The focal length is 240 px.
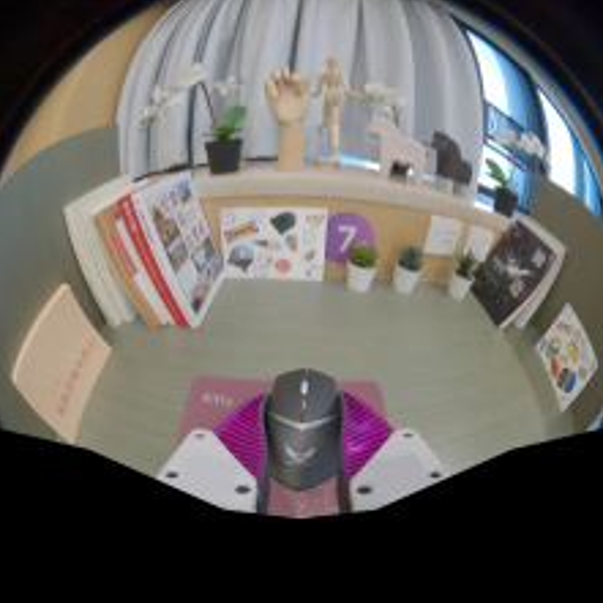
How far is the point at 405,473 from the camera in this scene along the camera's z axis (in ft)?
0.210

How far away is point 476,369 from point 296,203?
0.457m

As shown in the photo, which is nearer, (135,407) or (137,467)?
(137,467)

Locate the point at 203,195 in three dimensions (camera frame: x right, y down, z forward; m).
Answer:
(-0.194, -0.211, 0.411)

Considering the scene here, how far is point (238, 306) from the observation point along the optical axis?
43.6 cm

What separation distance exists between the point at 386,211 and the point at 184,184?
0.393 meters

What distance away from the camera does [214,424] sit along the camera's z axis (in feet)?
0.845

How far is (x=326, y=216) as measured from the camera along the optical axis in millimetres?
445

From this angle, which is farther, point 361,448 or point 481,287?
point 481,287

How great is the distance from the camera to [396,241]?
1.552 feet

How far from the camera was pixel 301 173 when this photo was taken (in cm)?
43.1

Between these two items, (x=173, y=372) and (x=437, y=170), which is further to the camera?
(x=437, y=170)

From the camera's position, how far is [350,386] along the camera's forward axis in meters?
0.312

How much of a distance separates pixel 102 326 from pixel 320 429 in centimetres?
49.1

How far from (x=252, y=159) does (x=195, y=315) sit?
20.63 inches

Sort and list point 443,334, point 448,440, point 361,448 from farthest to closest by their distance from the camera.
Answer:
1. point 443,334
2. point 448,440
3. point 361,448

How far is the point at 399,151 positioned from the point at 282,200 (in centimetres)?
29.2

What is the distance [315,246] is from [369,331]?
20.1 cm

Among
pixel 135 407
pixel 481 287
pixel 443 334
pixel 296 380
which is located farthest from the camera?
pixel 481 287

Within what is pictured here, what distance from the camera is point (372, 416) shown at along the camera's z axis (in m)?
0.113

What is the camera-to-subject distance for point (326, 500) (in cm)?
18.8

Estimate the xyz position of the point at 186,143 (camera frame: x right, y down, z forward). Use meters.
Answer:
(-0.341, -0.472, 0.530)

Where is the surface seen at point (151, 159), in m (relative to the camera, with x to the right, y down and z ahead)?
(-0.563, -0.534, 0.636)
